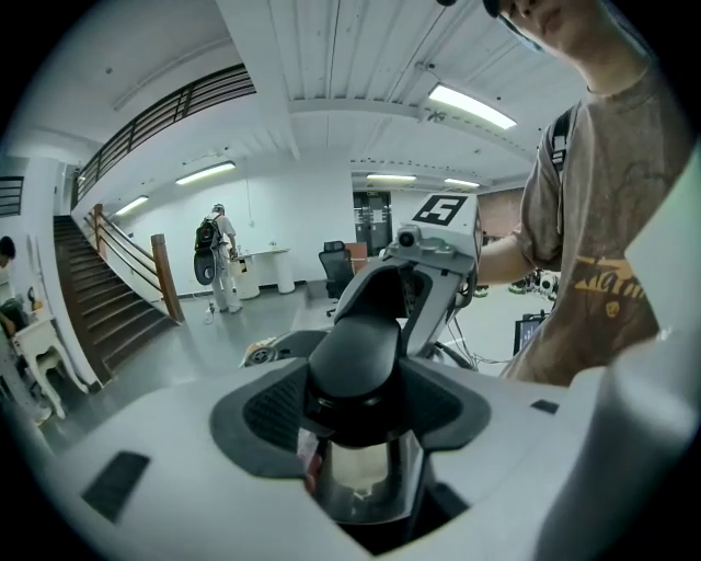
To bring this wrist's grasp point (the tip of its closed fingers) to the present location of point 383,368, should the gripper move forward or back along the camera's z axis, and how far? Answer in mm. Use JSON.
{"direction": "back", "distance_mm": 23}

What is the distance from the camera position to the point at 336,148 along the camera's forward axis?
2.673 metres

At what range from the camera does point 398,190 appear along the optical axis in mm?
5309

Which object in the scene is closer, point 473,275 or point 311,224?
point 473,275

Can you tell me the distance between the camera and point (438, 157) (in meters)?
3.010

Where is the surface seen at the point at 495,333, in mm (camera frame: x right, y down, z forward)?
(1771, 672, 1576)

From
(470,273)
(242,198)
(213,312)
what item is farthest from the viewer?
(242,198)

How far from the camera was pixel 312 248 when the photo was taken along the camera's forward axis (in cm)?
309.4

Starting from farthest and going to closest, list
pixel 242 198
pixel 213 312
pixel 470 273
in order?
pixel 242 198 → pixel 213 312 → pixel 470 273

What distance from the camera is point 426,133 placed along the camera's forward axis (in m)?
2.121

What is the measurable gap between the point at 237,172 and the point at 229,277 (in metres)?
2.102

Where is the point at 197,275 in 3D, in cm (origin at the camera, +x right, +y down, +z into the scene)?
(-197.6, -4.3, 167.4)

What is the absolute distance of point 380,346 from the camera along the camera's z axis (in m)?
0.102

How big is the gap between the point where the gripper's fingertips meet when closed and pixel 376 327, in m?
0.024

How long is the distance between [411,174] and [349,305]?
4350mm

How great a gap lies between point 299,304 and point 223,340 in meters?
1.088

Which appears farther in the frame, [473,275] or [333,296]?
[333,296]

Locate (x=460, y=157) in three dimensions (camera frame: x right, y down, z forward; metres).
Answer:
(2.507, -2.787, 2.836)

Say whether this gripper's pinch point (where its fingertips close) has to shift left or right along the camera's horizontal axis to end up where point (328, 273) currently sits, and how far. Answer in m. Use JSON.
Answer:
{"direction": "left", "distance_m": 0.349}

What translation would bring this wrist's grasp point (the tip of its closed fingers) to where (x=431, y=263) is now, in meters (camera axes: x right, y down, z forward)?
(0.075, -0.069, 0.050)

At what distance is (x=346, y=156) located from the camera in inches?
108.53

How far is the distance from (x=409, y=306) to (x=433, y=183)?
19.340 feet

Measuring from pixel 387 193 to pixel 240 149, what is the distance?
4.683 metres

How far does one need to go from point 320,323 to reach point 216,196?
10.275 feet

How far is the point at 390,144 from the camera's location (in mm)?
2610

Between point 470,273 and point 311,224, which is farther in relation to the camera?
point 311,224

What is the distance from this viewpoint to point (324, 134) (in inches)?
85.72
